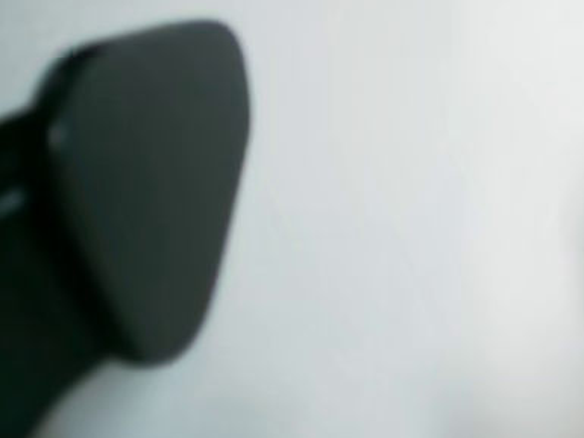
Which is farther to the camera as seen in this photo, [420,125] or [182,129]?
[420,125]

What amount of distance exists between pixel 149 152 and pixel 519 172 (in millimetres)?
78

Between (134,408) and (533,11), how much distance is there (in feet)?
0.35

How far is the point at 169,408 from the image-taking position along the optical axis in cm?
17.8

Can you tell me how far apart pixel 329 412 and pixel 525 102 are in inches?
2.70

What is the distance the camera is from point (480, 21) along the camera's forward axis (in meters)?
0.14

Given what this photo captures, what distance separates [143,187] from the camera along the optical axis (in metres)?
0.09

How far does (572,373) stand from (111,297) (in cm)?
9.1

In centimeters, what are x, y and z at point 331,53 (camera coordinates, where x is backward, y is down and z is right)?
(-15.8, -3.1, 0.7)

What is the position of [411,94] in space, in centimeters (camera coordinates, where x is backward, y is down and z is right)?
(-15.2, -2.3, 2.1)

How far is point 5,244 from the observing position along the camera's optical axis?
76 millimetres

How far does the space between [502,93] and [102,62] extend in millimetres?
83

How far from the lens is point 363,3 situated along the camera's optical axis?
0.15 m

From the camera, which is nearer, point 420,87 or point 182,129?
point 182,129

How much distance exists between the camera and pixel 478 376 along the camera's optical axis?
0.15 m

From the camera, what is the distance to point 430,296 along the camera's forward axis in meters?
0.15

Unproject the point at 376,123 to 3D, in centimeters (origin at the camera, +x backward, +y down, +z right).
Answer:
(-15.5, -1.7, 1.5)

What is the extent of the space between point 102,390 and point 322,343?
0.150 ft

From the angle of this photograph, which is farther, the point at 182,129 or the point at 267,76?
the point at 267,76

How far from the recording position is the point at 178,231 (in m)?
0.09

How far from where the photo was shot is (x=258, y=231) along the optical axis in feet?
0.55
